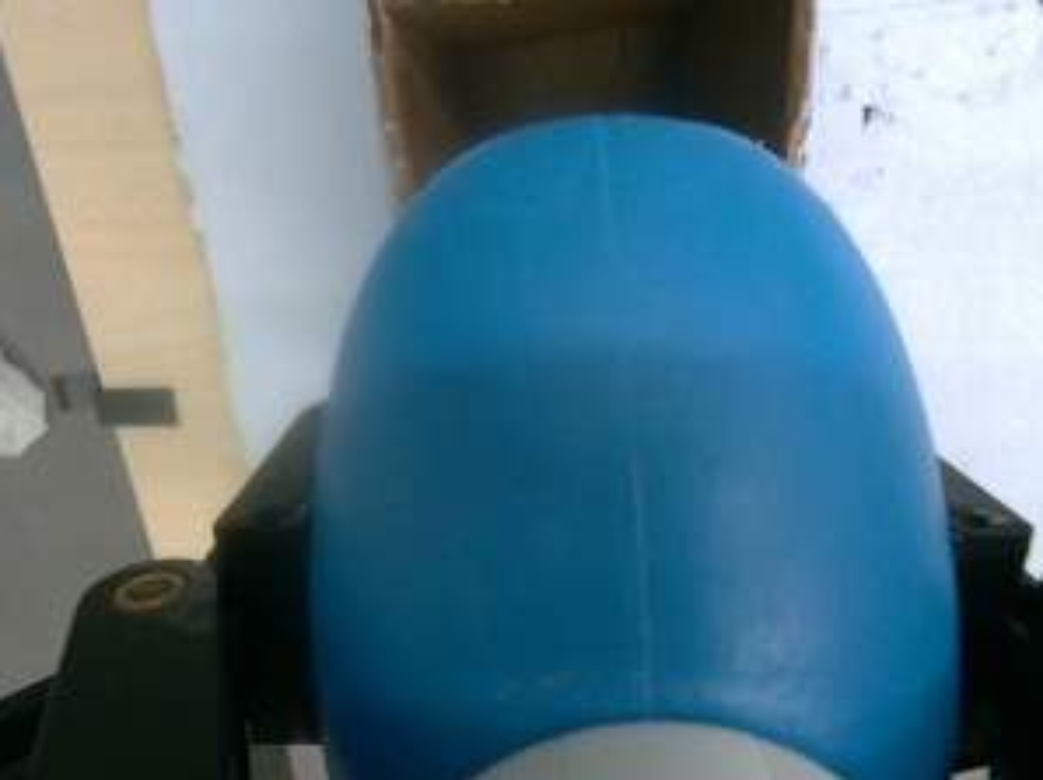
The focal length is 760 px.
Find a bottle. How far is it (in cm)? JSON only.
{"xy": [628, 508], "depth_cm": 6.3}
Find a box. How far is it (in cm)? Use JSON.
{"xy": [593, 71], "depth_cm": 32.3}
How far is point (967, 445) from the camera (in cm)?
37.2
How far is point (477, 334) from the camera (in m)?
0.071
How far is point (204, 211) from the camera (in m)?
0.360
